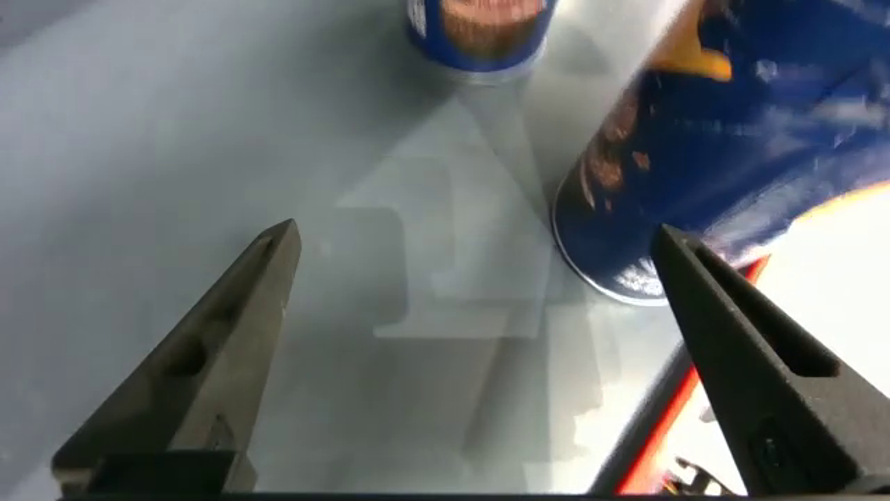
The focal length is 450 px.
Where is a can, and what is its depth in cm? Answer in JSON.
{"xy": [477, 36], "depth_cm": 18.2}
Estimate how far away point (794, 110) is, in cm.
8.0
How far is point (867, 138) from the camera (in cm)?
7.9
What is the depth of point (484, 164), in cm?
19.0
